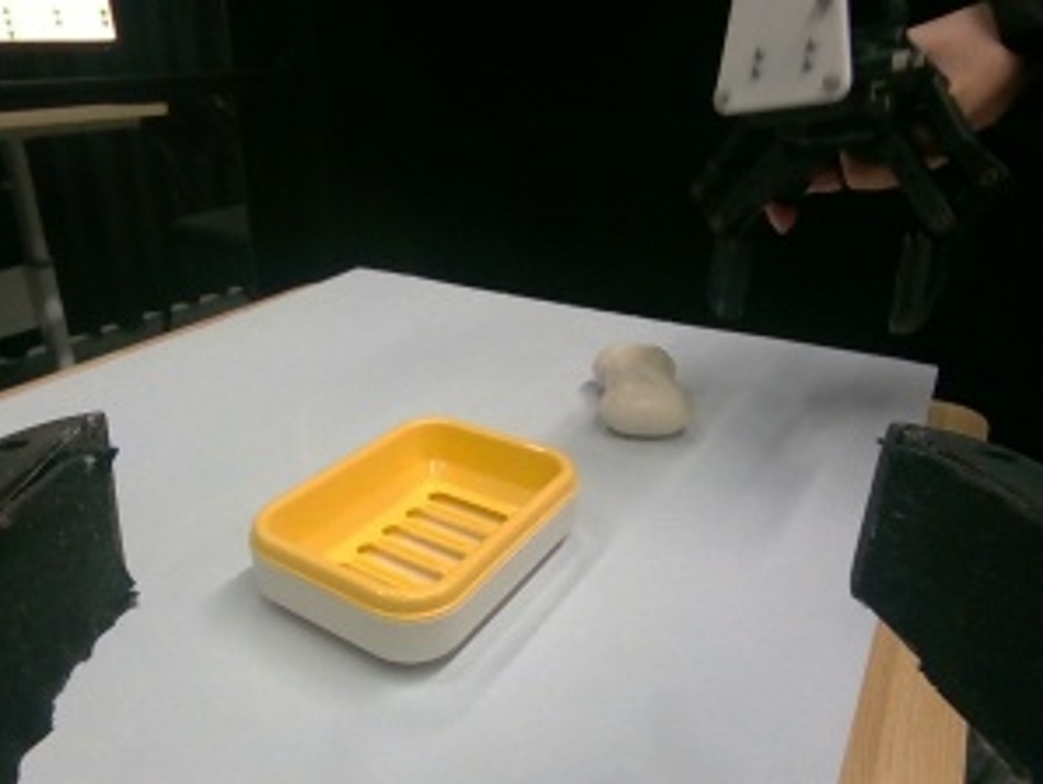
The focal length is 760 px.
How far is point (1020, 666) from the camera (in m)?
0.072
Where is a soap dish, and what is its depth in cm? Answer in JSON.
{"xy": [418, 526], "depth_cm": 34.1}
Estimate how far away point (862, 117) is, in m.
0.327
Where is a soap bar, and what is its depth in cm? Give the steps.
Position in the image: (642, 397)
Endpoints: (596, 392), (687, 392)
Apparent size = 687 − 596 = 91 px
Actual size ≈ 5.0 cm
Distance = focal length × actual size ÷ apparent size = 760 × 5.0 ÷ 91 = 41.8 cm
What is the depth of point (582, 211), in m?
0.916
